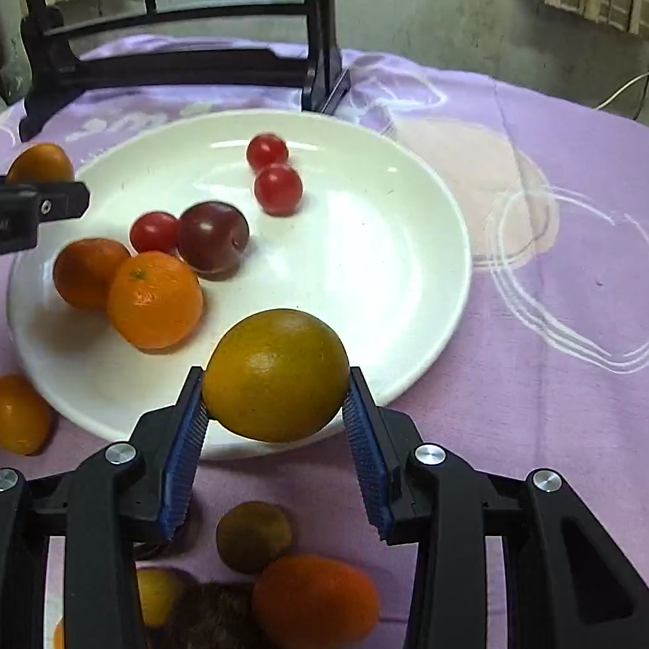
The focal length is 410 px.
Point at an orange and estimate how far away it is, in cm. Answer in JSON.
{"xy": [156, 300], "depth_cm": 17.0}
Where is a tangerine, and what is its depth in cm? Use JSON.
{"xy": [86, 265], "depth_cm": 18.7}
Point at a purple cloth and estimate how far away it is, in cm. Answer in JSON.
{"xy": [611, 351], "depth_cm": 16.1}
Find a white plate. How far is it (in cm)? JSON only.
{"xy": [374, 256], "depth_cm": 22.1}
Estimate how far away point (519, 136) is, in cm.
28.7
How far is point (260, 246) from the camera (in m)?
0.235
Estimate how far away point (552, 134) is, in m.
0.292
